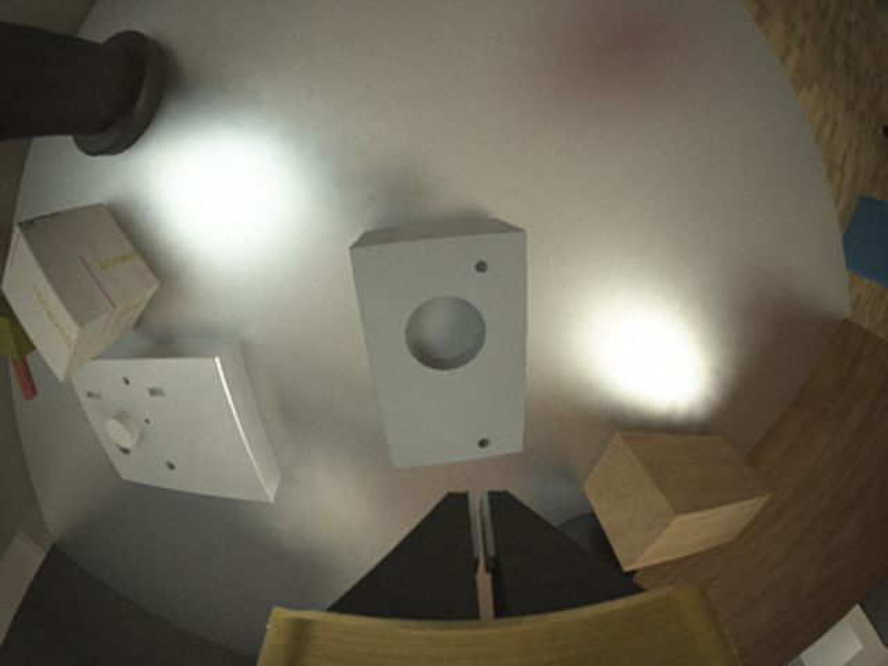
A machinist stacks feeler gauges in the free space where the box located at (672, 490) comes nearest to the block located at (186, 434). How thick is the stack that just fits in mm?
276
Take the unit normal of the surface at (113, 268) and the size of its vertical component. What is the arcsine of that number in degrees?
0
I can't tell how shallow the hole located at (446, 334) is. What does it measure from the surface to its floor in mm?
12
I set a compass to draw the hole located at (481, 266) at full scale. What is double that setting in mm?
6
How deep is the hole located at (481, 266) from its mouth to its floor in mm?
4
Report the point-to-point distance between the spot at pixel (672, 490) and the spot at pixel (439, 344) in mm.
210
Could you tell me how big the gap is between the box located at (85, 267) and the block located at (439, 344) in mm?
153
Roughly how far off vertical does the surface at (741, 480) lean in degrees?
0
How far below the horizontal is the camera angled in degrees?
66
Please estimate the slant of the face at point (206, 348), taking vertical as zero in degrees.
0
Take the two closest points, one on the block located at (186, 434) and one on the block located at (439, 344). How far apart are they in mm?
100
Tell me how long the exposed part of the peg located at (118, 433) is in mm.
13
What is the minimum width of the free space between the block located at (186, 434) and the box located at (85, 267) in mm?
10
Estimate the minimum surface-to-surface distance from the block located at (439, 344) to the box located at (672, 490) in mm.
120
